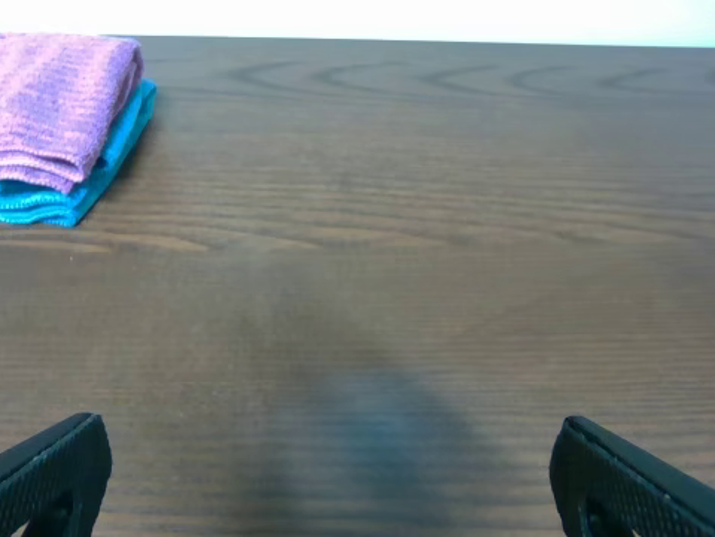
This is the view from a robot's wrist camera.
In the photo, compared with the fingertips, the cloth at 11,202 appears higher.
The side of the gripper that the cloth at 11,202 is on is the left.
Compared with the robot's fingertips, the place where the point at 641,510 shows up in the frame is lower.
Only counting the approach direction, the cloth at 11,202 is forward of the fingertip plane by 8.9 in.
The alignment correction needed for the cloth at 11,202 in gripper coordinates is 8.0 in to the left and 1.0 in down.
